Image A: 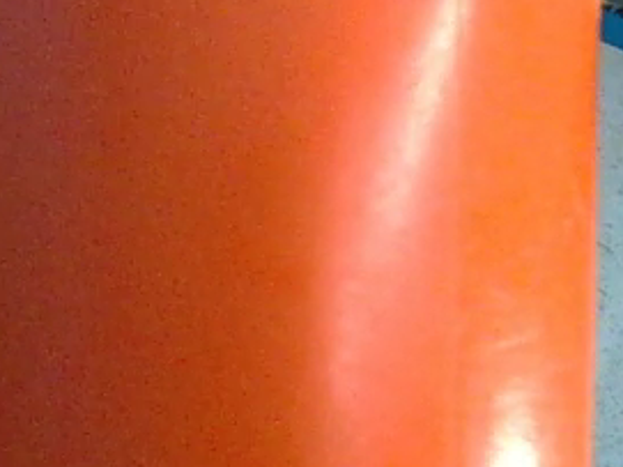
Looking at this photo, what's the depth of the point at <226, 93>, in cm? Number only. 4.8
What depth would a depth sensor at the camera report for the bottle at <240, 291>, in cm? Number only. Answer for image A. 4.8
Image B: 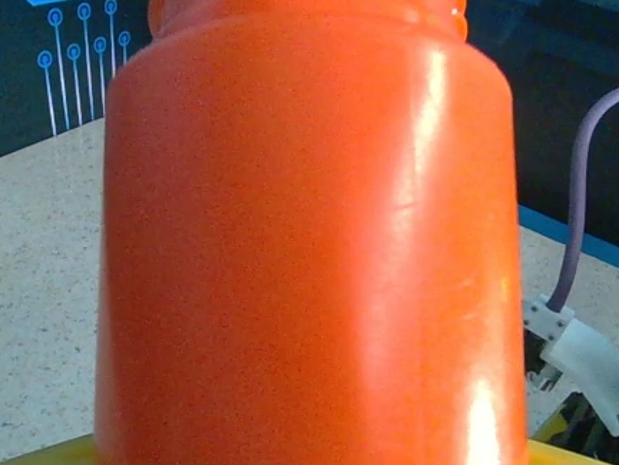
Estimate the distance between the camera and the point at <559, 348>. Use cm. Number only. 28.7
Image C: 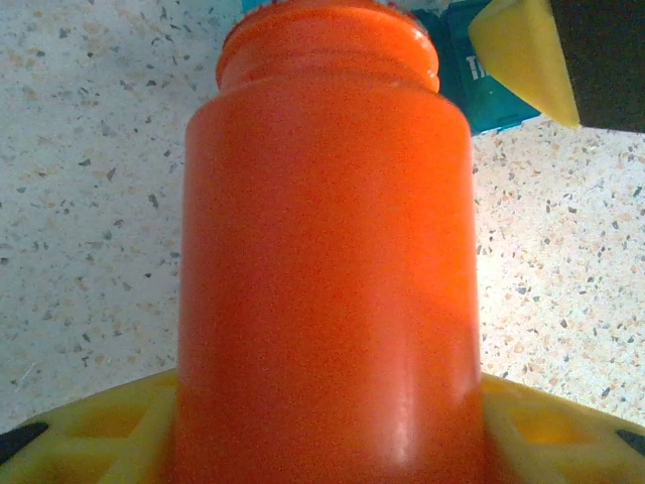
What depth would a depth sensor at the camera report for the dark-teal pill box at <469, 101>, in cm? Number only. 12.0
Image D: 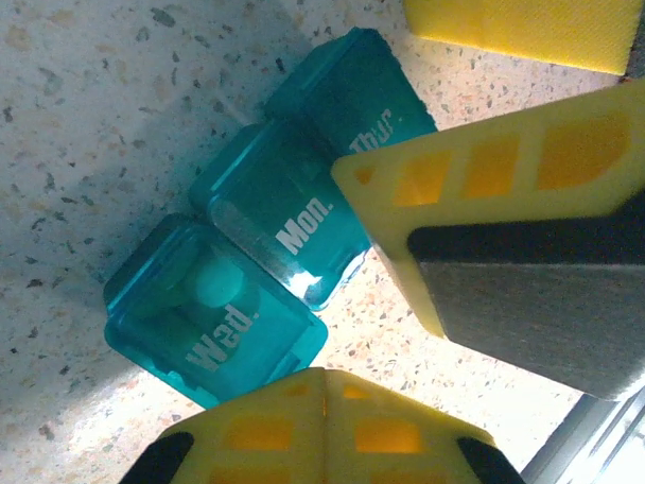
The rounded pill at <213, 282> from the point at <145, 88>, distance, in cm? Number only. 4.6
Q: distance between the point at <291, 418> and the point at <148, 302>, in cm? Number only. 3.4
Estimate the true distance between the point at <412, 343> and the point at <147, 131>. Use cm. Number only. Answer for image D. 11.6
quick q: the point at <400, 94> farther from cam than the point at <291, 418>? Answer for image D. yes
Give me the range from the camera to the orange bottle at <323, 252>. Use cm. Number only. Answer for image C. 5.4
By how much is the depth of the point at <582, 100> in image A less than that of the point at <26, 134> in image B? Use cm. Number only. 52.7
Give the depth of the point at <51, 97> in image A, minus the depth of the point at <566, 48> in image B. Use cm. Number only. -54.5
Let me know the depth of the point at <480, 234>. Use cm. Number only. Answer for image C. 14.7
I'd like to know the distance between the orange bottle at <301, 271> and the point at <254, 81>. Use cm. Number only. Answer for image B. 1.8
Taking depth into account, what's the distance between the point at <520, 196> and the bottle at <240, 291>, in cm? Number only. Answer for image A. 1.9
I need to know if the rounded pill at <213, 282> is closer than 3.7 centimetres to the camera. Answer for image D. no
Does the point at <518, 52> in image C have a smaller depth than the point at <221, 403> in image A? no
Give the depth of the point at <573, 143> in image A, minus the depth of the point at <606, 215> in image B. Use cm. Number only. -58.6
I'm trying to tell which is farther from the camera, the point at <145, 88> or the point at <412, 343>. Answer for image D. point at <412, 343>
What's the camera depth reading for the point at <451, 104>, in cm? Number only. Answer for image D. 14.2
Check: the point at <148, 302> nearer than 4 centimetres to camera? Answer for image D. no
